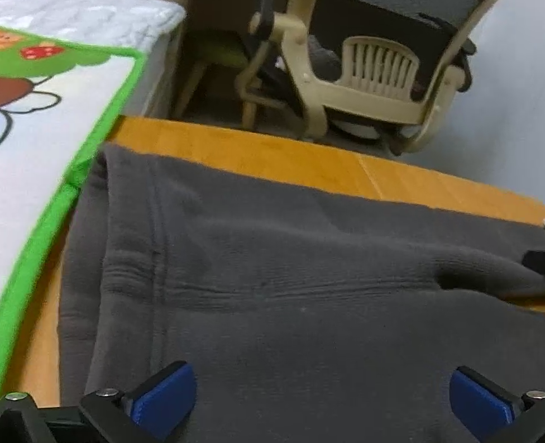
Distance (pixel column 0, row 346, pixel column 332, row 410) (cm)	13.1
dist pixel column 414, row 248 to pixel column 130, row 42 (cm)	51.4
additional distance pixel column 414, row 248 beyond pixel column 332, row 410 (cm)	7.1
